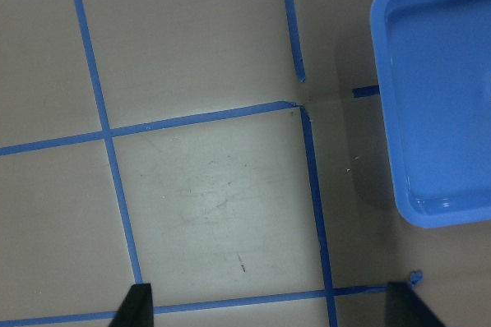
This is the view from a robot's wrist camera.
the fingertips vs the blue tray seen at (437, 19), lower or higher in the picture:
lower
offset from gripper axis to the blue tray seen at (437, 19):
19.7 cm to the right and 16.9 cm up
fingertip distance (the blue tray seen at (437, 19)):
37.6 cm
